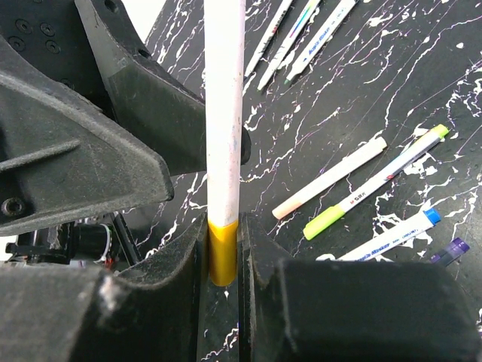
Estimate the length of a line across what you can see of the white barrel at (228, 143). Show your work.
True size: about 1.2 cm
Edges: (206, 143), (241, 143)
Size in pixels = 241 - 206 = 35 px
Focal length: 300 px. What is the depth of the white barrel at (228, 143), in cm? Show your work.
Depth = focal length * true size / size in pixels = 300 * 1.2 / 35 = 10.3 cm
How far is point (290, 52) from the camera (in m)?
0.34
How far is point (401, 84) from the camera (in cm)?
25.6
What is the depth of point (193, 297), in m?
0.07
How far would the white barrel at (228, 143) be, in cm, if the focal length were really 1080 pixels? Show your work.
Depth = focal length * true size / size in pixels = 1080 * 1.2 / 35 = 37.0 cm
